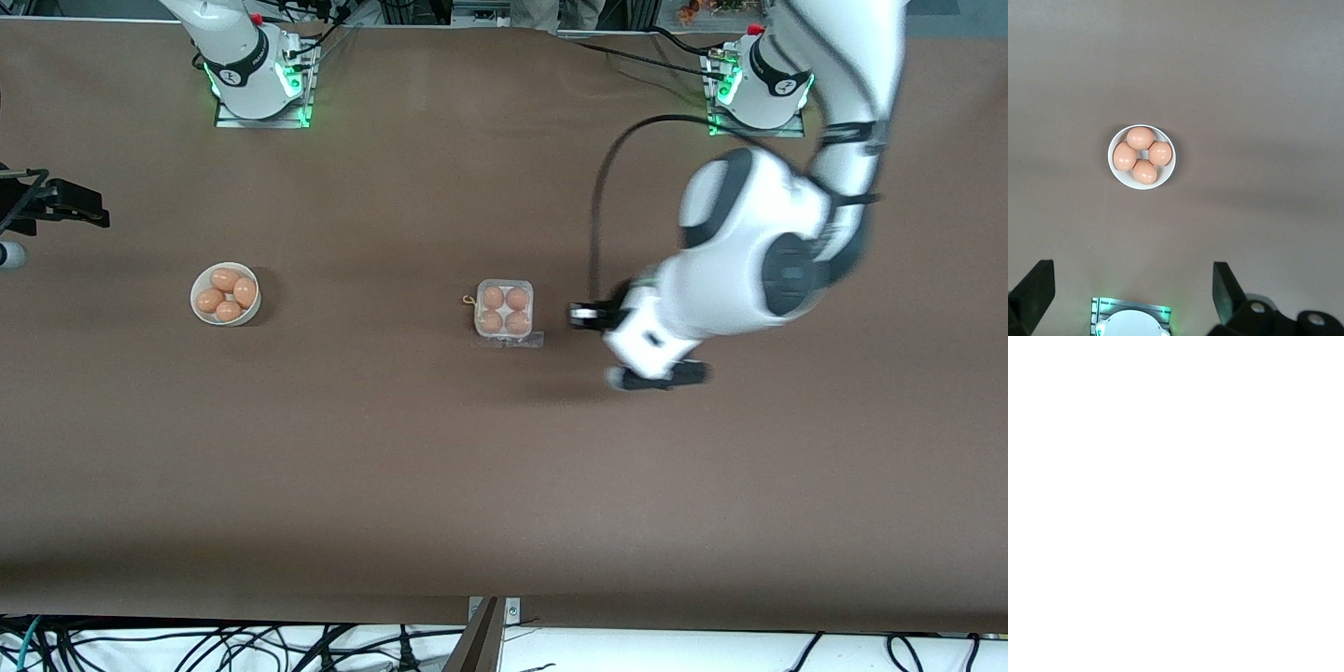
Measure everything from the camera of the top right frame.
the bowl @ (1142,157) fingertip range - 13 in
